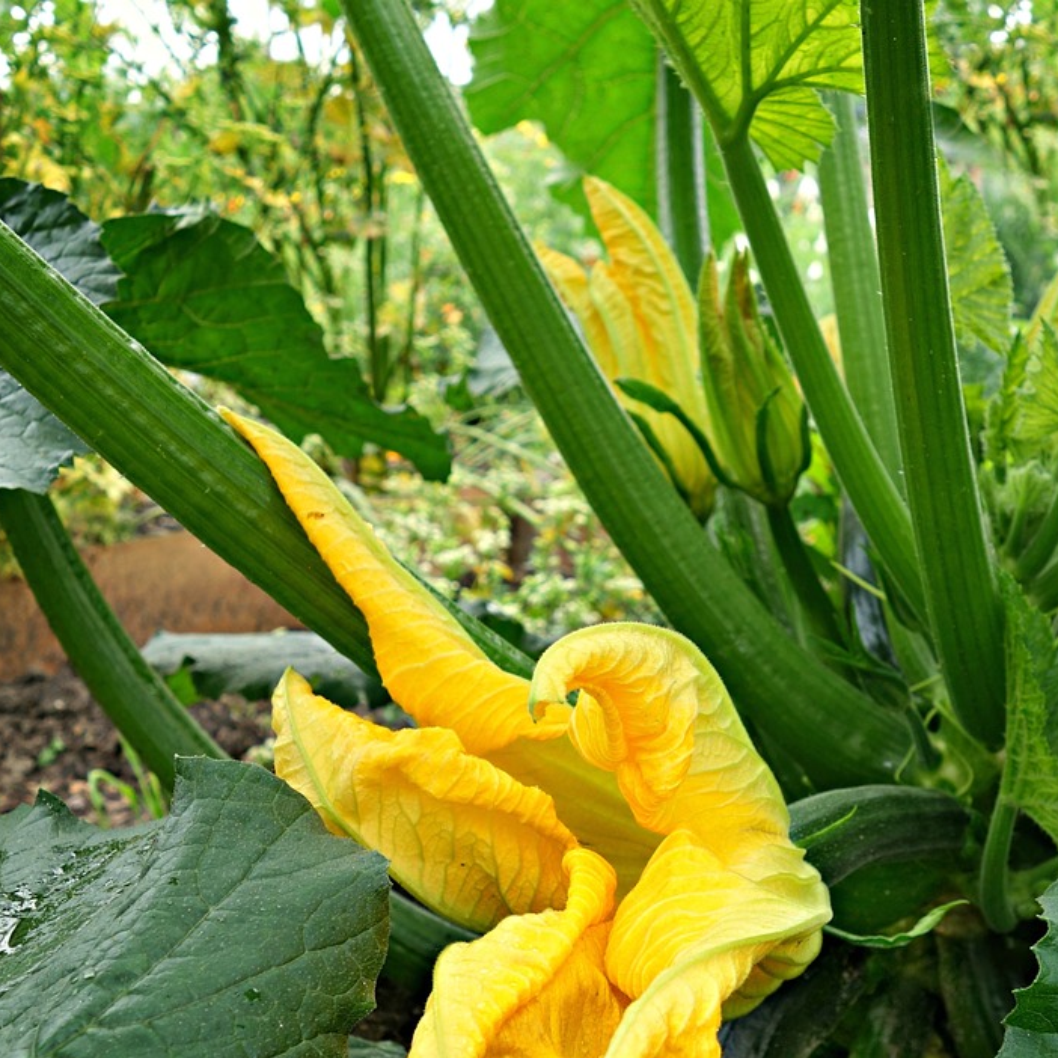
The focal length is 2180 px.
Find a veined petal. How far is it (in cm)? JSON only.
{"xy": [401, 612], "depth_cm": 58.5}
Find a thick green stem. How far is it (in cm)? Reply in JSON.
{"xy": [823, 380], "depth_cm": 68.3}
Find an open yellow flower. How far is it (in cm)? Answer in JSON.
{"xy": [550, 834], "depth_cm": 58.2}
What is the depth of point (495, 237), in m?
0.653
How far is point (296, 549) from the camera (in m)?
0.602
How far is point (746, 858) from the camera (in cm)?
57.6
